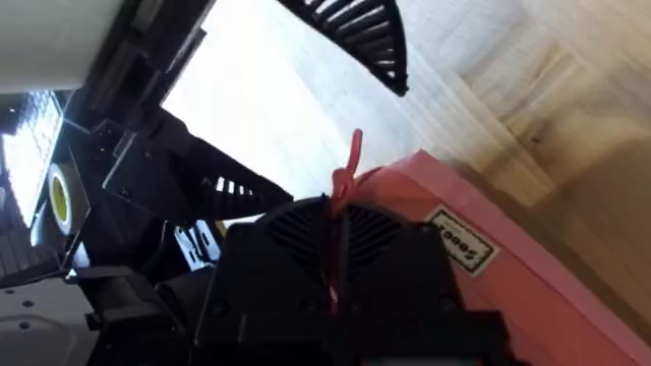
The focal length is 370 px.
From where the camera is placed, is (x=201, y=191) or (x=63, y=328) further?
(x=63, y=328)

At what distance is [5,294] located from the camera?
26.3cm

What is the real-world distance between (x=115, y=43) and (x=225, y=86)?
23.1cm

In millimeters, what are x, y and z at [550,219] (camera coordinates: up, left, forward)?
(-22, -120, 202)

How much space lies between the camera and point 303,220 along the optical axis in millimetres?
157

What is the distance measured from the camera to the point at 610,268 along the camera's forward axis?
0.187 m

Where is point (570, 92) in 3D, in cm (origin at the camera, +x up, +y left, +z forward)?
(4.4, -12.2, 18.9)

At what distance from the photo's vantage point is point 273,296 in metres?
0.117

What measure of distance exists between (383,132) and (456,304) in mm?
163

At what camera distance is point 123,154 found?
189mm

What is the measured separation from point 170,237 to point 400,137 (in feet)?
1.093

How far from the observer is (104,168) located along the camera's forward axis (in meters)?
0.581

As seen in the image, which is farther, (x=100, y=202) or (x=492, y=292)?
(x=100, y=202)

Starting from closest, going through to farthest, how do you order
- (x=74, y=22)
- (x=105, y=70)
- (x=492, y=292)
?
(x=74, y=22), (x=105, y=70), (x=492, y=292)

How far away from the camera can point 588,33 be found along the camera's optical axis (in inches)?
7.15

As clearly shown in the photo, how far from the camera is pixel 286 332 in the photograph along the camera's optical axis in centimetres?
9.9

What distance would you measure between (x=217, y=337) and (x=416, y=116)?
0.613 feet

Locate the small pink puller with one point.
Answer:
[350,167]
